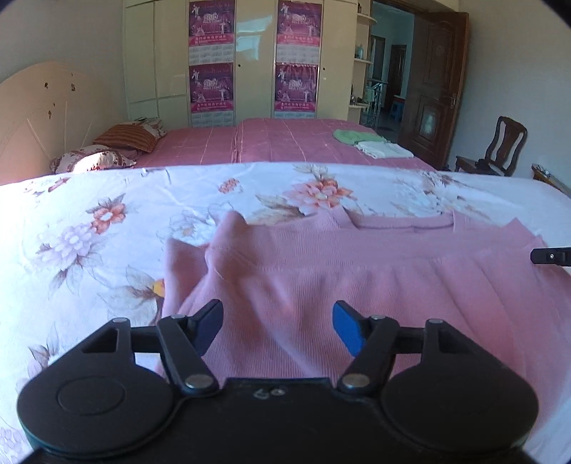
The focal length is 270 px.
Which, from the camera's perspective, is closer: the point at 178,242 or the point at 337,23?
the point at 178,242

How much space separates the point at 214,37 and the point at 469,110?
2.615m

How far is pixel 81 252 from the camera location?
23.4 centimetres

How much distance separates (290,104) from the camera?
2183 mm

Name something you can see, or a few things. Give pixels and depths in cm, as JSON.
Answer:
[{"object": "pink sweater", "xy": [357, 271], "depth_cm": 22.3}, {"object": "sleeve", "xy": [186, 264], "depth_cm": 20.9}, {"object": "floral bedspread", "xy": [89, 228], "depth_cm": 26.5}]

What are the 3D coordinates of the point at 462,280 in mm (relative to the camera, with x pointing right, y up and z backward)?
(185, -38, -221)

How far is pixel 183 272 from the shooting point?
0.203m

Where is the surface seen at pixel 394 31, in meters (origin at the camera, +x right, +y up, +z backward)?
(2.160, 3.973, -3.459)

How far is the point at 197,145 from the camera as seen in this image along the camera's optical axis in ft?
4.629

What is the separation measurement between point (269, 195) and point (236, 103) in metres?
2.145

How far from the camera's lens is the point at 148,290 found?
0.683ft

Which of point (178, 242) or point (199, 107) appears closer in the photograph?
point (178, 242)

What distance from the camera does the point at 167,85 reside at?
1867 millimetres

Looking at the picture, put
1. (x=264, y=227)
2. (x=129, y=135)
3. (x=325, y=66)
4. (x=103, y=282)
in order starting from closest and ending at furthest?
(x=103, y=282) → (x=264, y=227) → (x=129, y=135) → (x=325, y=66)

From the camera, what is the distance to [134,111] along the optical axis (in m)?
1.926

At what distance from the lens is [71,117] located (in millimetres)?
1030

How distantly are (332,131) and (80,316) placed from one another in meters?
1.645

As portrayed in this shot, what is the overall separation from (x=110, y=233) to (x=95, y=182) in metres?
0.164
